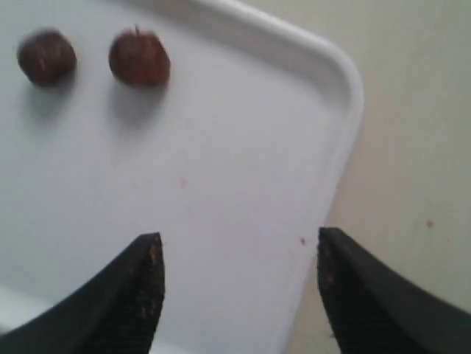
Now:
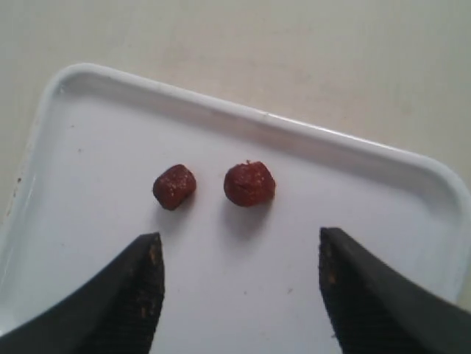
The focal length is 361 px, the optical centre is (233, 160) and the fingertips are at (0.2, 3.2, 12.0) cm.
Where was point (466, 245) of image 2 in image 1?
[350, 134]
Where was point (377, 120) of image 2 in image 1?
out of view
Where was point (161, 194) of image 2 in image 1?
[28, 65]
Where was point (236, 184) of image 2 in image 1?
[124, 57]
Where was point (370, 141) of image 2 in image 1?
[271, 20]
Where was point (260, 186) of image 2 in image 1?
[152, 63]
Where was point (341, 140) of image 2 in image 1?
[243, 15]
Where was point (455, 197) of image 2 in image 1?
[347, 85]
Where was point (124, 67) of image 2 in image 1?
out of view
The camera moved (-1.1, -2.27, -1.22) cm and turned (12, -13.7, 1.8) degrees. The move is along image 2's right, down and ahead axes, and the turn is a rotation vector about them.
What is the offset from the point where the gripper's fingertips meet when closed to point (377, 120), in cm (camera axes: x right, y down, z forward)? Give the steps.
In image 1: out of view, so can't triangulate
Depth ≈ 20.3 cm
Right of the camera = (x - centre x) · depth / focal length = (377 - 233) · 20.3 / 361 = 8.1 cm
Down from the camera = (y - centre y) · depth / focal length = (120 - 160) · 20.3 / 361 = -2.2 cm
From the fingertips = (right, down, depth) - fingertips = (8.1, -2.2, 20.3) - (0.2, 3.2, 12.0) = (7.9, -5.4, 8.3) cm
Between the fingers? no
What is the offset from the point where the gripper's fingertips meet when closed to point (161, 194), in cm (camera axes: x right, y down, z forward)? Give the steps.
In image 1: (28, 65)
Lens distortion: small
Without the rotation = (28, 65) rotated by (-12, 13.7, -1.8) degrees = (133, 153)
Shift in y = 153 - 194 = -41 px
Pixels from centre = 153 - 160 = -7 px
Depth = (focal length · move down - pixels from centre · move ahead) / shift = (361 · (-2.27) - (-7) · (-1.22)) / (-41) = (-819.47 - 8.54) / (-41) = -828.01 / (-41) = 20.2 cm
Right of the camera = (x - centre x) · depth / focal length = (161 - 233) · 20.2 / 361 = -4.0 cm
Down from the camera = (y - centre y) · depth / focal length = (194 - 160) · 20.2 / 361 = 1.9 cm
From the fingertips = (right, down, depth) - fingertips = (-4.0, 1.9, 20.2) - (0.2, 3.2, 12.0) = (-4.2, -1.3, 8.2) cm
Between the fingers? no
